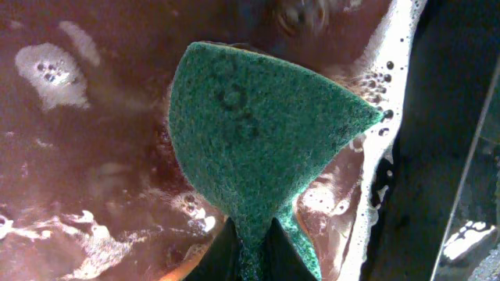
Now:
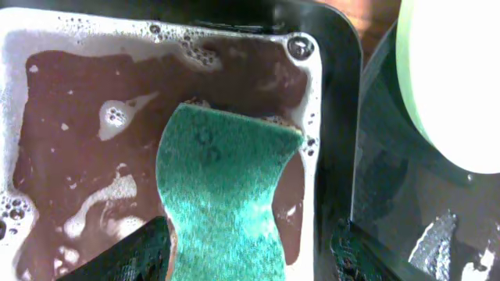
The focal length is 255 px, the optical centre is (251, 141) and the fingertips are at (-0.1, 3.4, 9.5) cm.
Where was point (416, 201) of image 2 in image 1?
out of view
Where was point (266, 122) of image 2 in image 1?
[329, 78]
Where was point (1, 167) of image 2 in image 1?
out of view
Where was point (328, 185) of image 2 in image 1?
[401, 179]
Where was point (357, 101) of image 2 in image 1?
[486, 53]
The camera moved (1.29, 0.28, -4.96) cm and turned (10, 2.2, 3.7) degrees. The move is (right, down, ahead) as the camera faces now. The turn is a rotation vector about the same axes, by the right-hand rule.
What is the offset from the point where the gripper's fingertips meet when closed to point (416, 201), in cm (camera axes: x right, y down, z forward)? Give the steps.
In image 1: out of view, so can't triangulate
Estimated depth ≈ 18.3 cm
Right of the camera ≈ 12.0 cm
Down from the camera ≈ 4.4 cm
From the fingertips = (right, down, depth) − fingertips = (12.0, 4.4, 18.3) − (-0.1, 3.4, 9.5) = (12.1, 1.0, 8.8) cm
Between the fingers? no
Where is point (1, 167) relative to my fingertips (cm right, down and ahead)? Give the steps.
In image 1: out of view, so can't triangulate
Estimated depth ≈ 12.3 cm
Right of the camera = (x − centre x) × depth / focal length = (1 − 251) × 12.3 / 255 = -12.1 cm
Down from the camera = (y − centre y) × depth / focal length = (167 − 141) × 12.3 / 255 = 1.3 cm
From the fingertips = (right, down, depth) − fingertips = (-12.1, 1.3, 12.3) − (-0.1, 3.4, 9.5) = (-12.0, -2.1, 2.8) cm
Between the fingers? no
